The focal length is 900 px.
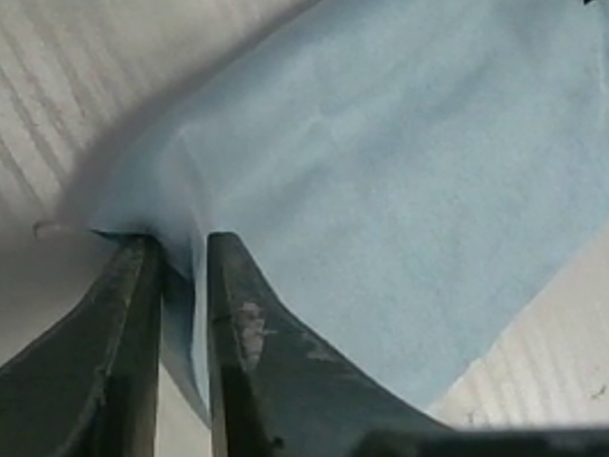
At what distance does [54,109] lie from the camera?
0.454 ft

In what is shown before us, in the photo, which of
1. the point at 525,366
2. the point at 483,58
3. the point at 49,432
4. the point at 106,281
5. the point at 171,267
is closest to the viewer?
the point at 49,432

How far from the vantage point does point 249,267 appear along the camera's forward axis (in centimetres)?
12.5

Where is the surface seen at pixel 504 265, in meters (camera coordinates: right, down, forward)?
(0.042, 0.007, 0.198)

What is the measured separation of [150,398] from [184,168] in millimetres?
42

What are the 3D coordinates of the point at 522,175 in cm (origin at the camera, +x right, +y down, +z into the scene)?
(4.6, -1.2, 19.8)

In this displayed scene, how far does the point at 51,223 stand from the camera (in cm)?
14.1

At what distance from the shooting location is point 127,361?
9.2 centimetres

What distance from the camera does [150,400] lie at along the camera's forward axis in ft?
0.409

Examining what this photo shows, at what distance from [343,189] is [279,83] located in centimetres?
2.6

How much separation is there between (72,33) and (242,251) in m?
0.044

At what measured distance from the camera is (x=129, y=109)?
0.478 ft

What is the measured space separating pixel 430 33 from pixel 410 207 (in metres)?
0.034

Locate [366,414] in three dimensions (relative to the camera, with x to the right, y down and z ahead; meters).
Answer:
(0.005, 0.016, 0.079)

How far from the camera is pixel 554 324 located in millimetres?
210

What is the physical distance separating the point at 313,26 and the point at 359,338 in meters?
0.061

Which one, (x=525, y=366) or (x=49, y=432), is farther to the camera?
(x=525, y=366)

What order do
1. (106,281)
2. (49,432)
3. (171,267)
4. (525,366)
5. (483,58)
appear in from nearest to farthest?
(49,432), (106,281), (171,267), (483,58), (525,366)

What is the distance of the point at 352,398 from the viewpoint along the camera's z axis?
0.274ft

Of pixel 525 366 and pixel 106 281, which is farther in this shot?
pixel 525 366

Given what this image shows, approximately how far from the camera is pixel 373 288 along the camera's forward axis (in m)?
0.179

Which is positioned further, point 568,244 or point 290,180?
point 568,244
